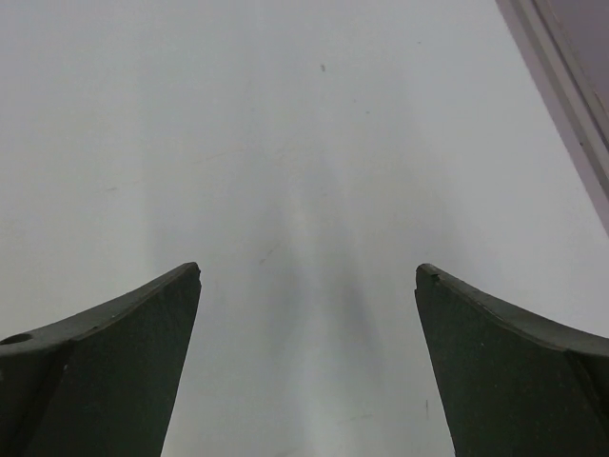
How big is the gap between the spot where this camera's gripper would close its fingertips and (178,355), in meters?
0.06

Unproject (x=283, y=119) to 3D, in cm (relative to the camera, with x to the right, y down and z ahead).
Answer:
(-2.2, -9.6, 32.3)

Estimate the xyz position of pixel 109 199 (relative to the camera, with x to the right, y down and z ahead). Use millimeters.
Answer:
(-168, -27, 313)

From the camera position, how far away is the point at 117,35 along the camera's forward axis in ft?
1.20

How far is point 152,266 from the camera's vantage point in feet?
0.96

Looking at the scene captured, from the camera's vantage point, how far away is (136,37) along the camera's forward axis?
1.189ft

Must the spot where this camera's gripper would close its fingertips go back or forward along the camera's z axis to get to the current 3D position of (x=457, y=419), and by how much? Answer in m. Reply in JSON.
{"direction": "back", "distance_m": 0.041}

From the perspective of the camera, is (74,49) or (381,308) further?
(74,49)

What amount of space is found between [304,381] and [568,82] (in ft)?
1.10

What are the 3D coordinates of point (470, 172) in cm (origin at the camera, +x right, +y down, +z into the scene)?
(13.0, -4.6, 29.6)

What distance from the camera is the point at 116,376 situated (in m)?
0.09

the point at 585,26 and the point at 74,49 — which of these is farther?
the point at 74,49

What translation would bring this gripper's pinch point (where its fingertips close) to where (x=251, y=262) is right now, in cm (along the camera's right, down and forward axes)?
(-4.3, 0.7, 13.8)

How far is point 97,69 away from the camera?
1.163ft

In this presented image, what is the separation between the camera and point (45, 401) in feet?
0.21

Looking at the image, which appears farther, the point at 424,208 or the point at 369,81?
the point at 369,81

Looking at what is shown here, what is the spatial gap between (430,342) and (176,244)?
0.22 meters

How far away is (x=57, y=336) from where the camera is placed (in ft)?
0.26

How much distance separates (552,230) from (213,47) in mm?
333

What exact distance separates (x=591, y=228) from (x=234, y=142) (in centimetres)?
29.0

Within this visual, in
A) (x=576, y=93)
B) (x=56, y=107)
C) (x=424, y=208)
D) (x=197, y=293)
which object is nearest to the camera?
(x=197, y=293)

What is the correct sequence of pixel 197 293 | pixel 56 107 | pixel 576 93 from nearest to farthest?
pixel 197 293
pixel 576 93
pixel 56 107

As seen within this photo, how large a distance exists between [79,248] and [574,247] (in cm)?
38.7

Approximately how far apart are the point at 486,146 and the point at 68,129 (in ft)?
1.21

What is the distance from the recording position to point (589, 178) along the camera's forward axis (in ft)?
0.95

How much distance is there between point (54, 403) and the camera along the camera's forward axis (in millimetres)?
67

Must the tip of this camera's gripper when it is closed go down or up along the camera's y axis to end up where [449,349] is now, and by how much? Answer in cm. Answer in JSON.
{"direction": "down", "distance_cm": 2.0}
